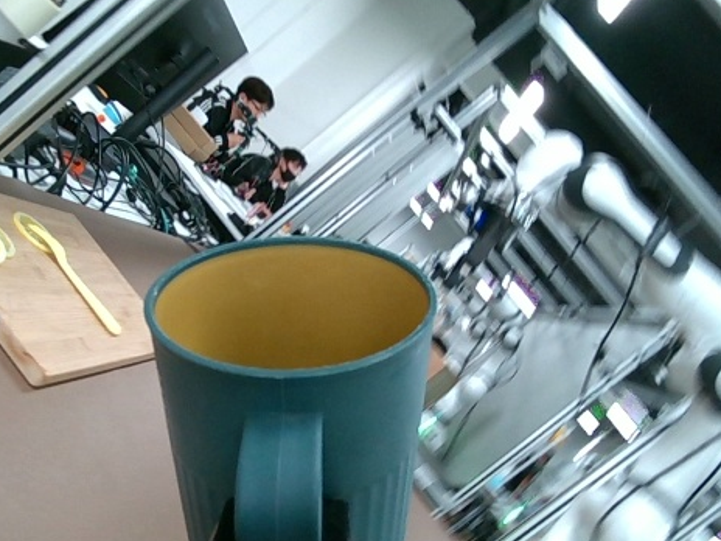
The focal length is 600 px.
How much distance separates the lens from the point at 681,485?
3.617ft

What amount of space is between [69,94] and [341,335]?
0.57 m

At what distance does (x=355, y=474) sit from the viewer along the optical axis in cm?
14.4

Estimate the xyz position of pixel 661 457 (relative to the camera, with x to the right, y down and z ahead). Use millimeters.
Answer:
(557, 349, 1128)

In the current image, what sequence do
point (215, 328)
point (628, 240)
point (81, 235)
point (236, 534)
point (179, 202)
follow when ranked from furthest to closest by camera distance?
point (179, 202)
point (628, 240)
point (81, 235)
point (215, 328)
point (236, 534)

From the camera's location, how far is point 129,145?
1.31m

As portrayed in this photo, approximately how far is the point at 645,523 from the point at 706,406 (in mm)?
259

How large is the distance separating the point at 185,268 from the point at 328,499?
7.4 cm

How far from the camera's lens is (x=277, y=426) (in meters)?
0.13

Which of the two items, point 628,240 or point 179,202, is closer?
point 628,240

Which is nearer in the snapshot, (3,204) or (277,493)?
(277,493)

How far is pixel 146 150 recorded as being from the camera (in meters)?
1.48

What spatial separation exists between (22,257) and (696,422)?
45.48 inches

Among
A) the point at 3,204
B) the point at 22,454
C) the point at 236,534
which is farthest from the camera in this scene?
the point at 3,204

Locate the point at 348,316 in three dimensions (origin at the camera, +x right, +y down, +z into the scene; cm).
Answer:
(-0.4, 1.5, 19.0)

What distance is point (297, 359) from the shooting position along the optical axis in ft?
0.64

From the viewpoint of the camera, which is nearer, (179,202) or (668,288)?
(668,288)

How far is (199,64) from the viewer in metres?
1.27

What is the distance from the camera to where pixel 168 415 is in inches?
5.95

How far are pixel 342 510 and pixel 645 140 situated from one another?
1.84m

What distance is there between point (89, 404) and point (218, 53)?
37.83 inches

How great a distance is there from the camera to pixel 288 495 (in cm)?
11.6

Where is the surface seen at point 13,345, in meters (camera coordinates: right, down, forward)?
(-0.292, 0.063, 0.484)
